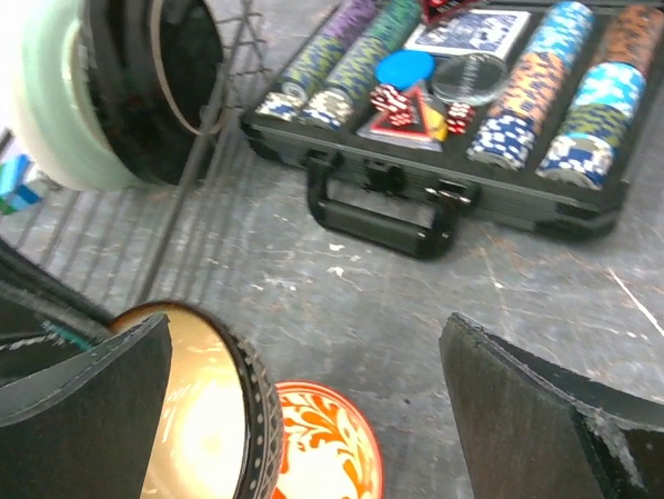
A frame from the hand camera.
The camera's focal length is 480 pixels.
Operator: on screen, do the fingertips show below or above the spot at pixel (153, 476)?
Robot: above
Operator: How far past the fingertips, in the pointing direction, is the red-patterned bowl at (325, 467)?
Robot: 1.6 cm
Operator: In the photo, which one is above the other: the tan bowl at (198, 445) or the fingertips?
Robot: the fingertips
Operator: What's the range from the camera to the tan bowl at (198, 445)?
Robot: 22.1 cm
